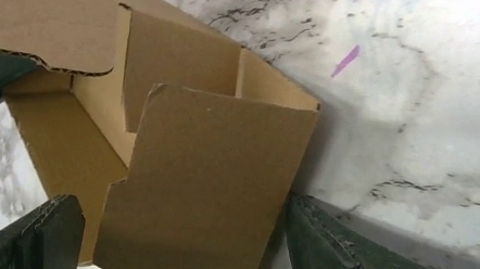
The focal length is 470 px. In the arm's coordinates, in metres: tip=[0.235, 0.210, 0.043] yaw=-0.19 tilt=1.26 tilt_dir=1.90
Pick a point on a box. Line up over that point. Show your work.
Box: pixel (166, 124)
Where the gripper would land: (263, 203)
Offset right in the image ≈ 0.026 m, after correcting for the viewing angle (in raw pixels, the point is left of the landing spot)
Offset up in the image ≈ 0.021 m
Image right, in the arm's axes = (cos(yaw), sin(yaw)) = (cos(-0.19), sin(-0.19)) = (0.982, -0.189)
Image up, in the arm's axes = (-sin(yaw), cos(yaw)) = (0.189, 0.982)
Move = offset right × image right + offset up × image up = 0.026 × (0.982, -0.189) + 0.021 × (0.189, 0.982) = (0.030, 0.016) m
New position = tip + move = (0.235, 0.210) + (0.030, 0.016) = (0.265, 0.226) m
Distance to move = √(0.030² + 0.016²) = 0.034 m
Lined up already (within 0.02 m)? 0.034 ≥ 0.02, so no
